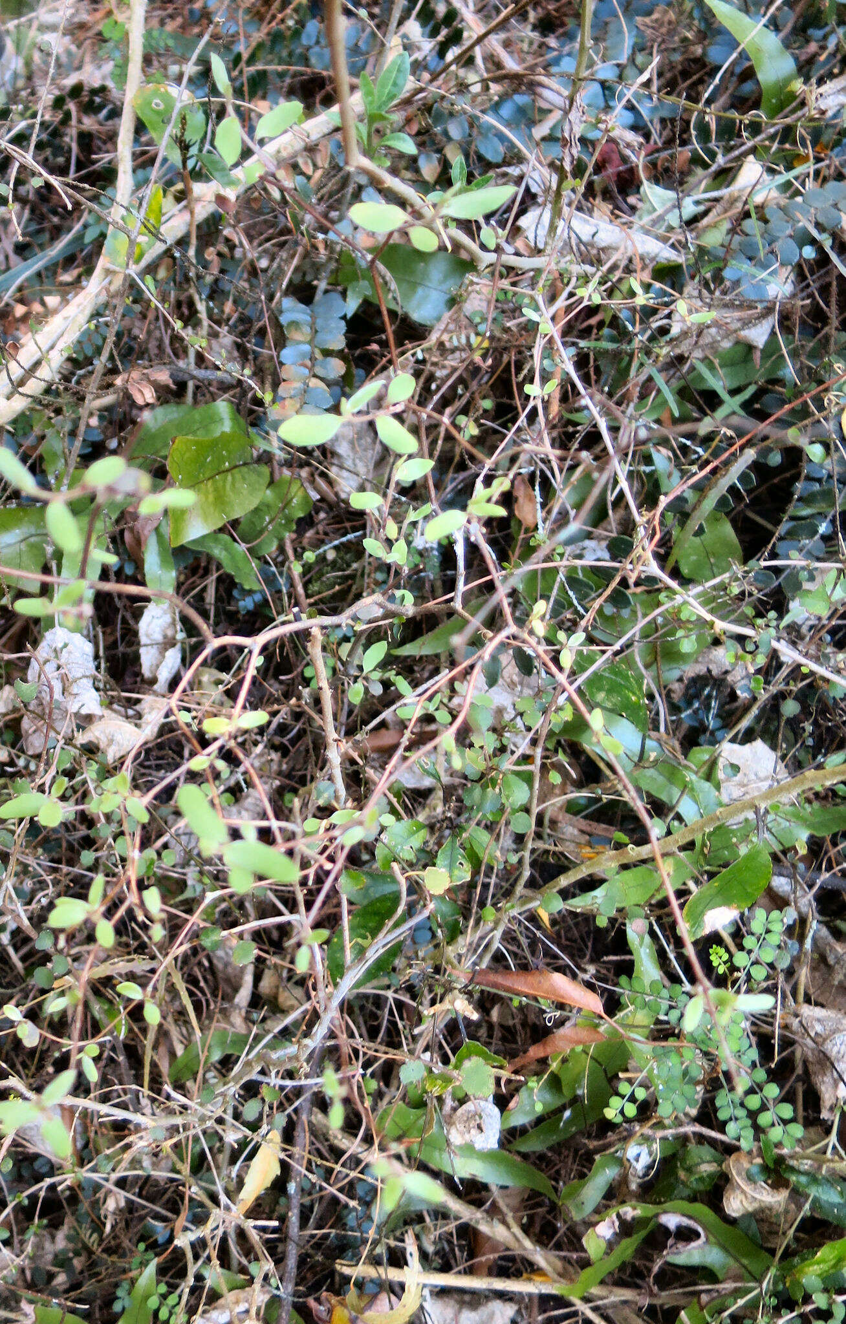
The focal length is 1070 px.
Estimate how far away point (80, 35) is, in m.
0.68
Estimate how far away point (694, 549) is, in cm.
57.0
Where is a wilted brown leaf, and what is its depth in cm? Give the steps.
Position in the image: (537, 986)
Edge pixels: (461, 972), (599, 999)
Span in pixels = √((599 - 461)² + (999 - 972)²) = 141 px
Actual span ≈ 6.7 cm
Distance = focal length · actual span / span in pixels = 1070 · 6.7 / 141 = 50.8 cm
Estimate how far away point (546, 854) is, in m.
0.57
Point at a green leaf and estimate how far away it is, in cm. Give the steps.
Position in the image: (412, 281)
Edge pixels: (339, 271), (460, 286)
Span in pixels = √((460 - 339)² + (286 - 271)²) = 122 px
Actual span ≈ 6.3 cm
Distance = focal length · actual span / span in pixels = 1070 · 6.3 / 122 = 55.3 cm
